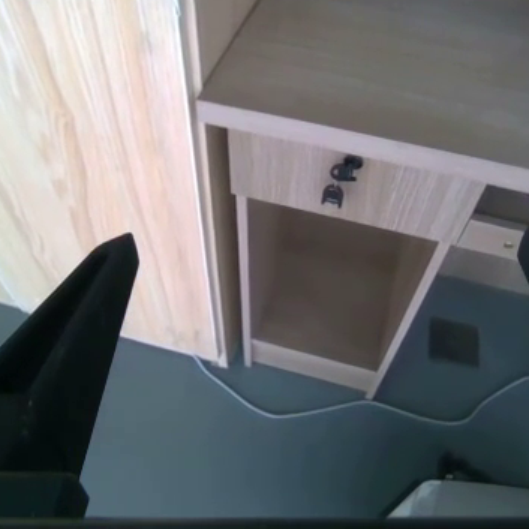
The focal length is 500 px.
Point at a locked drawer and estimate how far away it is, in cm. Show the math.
Position in the image: (405, 200)
Edge pixels: (231, 162), (470, 213)
Size in the image = √((470 − 231)² + (213 − 162)²) = 244 px
Real size ≈ 27.4 cm
Depth = focal length × real size / size in the image = 500 × 27.4 / 244 = 56.1 cm
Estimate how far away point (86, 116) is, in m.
0.550
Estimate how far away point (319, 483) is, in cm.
92.6
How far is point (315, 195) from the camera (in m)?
0.575
